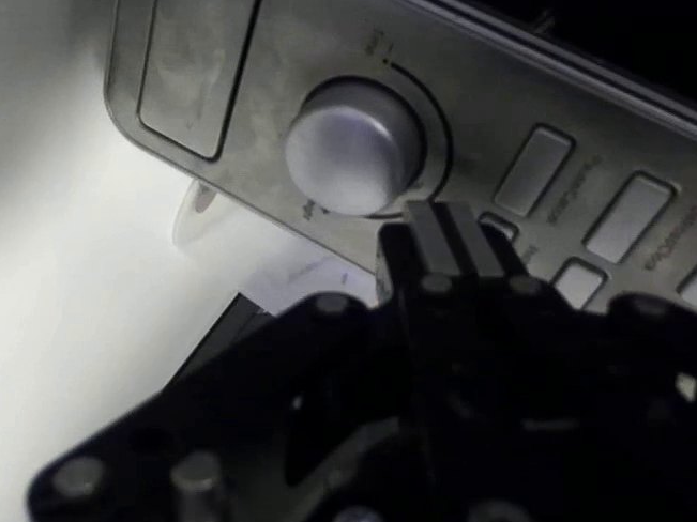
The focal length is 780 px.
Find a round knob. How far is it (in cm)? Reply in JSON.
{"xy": [355, 147], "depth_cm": 18.2}
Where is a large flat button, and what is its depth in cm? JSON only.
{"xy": [199, 44], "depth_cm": 20.1}
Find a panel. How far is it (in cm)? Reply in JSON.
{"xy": [285, 29], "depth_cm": 18.7}
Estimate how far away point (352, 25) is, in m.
0.178
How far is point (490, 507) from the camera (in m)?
0.076
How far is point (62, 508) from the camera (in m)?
0.081
